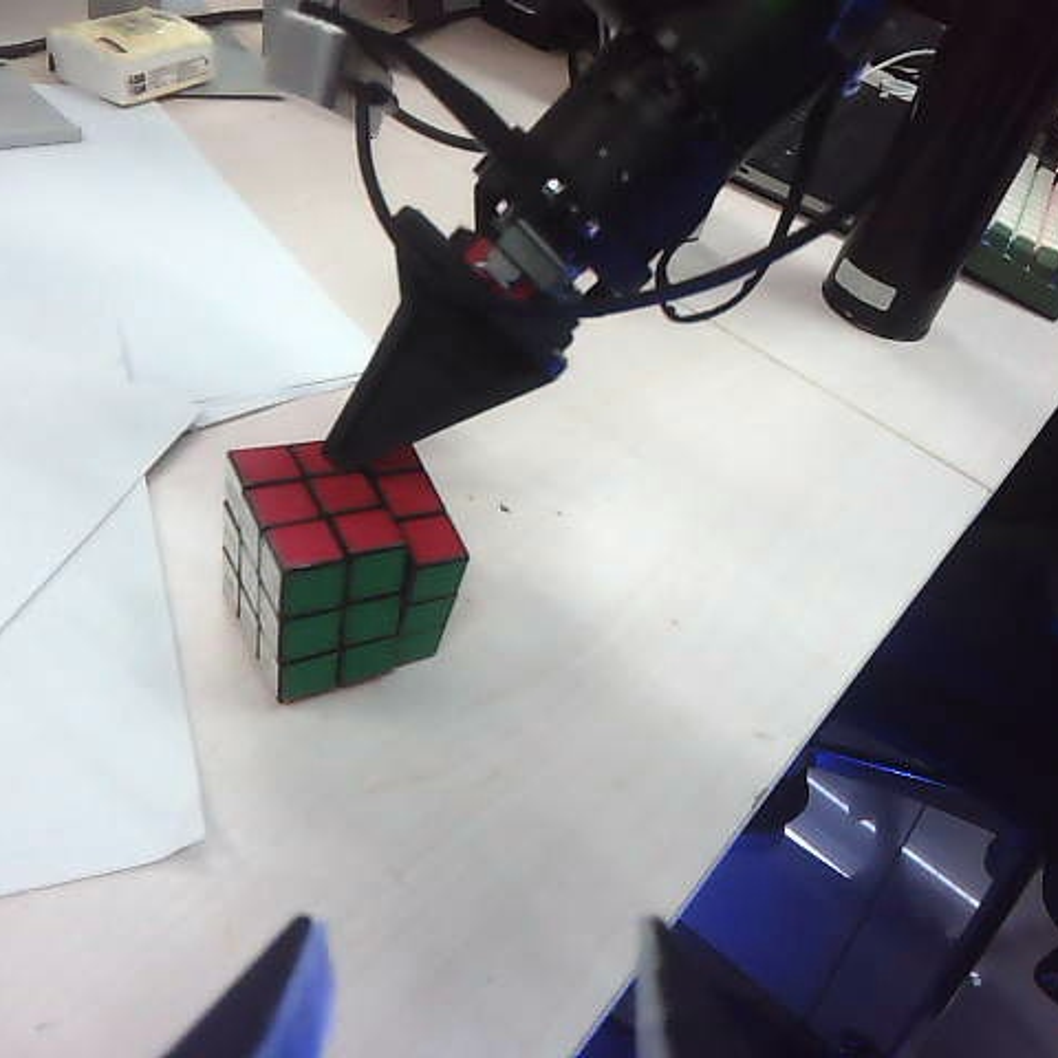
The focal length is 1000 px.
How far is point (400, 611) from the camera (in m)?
0.313
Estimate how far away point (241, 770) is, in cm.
29.5
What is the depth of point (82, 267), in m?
0.454
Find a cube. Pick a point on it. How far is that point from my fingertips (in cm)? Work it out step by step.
Where the fingertips would meet: at (478, 932), depth ≈ 9.5 cm
Cube: at (344, 556), depth ≈ 28.5 cm
Forward = object depth - fingertip depth = 28.5 - 9.5 = 19.0 cm
Right of the fingertips ≈ -5.7 cm
Down from the fingertips ≈ -3.1 cm
Straight-line distance = sqrt(forward^2 + right^2 + down^2) = sqrt(19.0^2 + (-5.7)^2 + (-3.1)^2) = 20.1 cm
